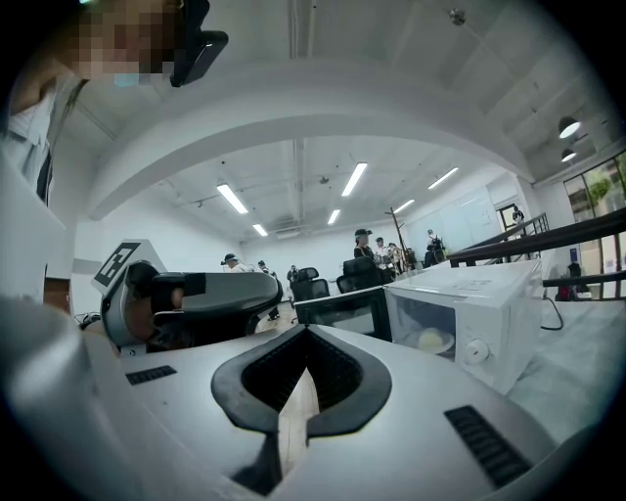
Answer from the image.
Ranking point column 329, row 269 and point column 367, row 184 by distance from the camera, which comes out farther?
point column 329, row 269
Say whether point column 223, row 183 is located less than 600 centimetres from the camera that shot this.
yes
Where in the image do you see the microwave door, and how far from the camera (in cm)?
column 341, row 311, 54 centimetres
